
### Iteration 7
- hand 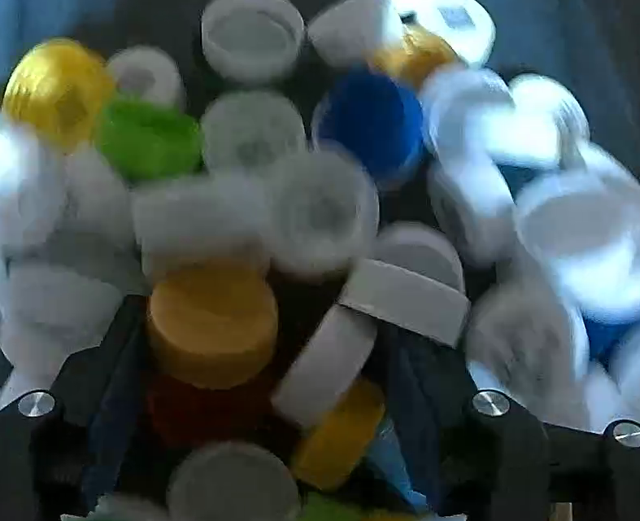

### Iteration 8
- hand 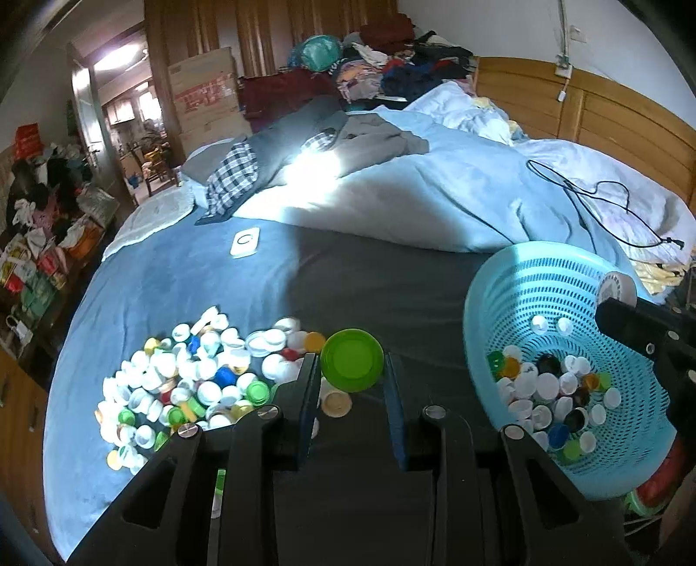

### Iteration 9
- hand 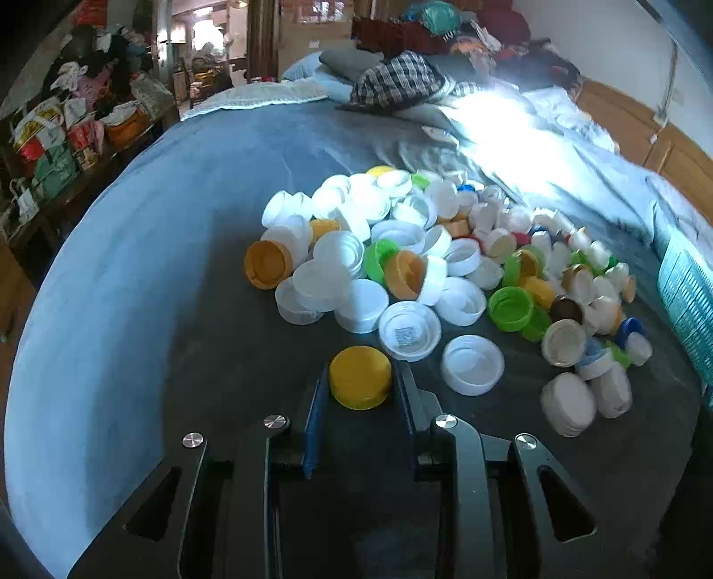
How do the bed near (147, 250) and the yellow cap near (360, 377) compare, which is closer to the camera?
yellow cap
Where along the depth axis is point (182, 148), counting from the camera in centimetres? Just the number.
31.9
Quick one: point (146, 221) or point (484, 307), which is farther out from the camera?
point (146, 221)
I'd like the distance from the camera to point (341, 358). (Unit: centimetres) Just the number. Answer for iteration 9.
12.1
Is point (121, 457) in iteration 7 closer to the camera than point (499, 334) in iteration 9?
Yes.
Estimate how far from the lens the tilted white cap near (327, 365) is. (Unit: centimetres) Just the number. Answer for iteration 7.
10.1
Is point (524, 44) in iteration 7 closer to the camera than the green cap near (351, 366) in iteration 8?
No.
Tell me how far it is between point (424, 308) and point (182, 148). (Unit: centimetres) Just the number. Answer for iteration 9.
43.5
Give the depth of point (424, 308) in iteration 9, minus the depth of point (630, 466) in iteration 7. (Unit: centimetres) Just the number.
8.0
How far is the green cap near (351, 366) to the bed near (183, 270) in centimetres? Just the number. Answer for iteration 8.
57.0
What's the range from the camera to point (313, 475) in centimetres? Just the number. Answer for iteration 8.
23.2
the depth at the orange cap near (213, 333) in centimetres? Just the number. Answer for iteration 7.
9.5
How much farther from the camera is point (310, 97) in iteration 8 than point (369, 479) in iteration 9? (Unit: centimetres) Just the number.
110.5
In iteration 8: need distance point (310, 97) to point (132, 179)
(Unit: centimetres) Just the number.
328.8
